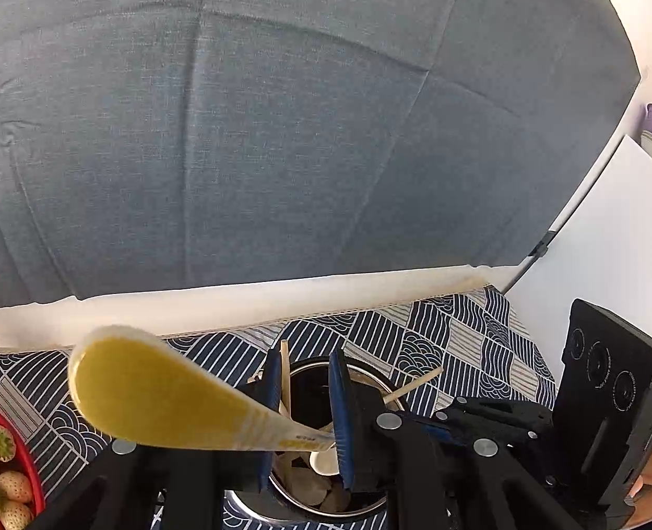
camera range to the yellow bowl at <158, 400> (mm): 43
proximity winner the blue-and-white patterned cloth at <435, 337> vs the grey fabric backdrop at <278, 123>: grey fabric backdrop
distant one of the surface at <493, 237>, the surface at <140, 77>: surface at <493, 237>
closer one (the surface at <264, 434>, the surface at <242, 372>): surface at <264, 434>
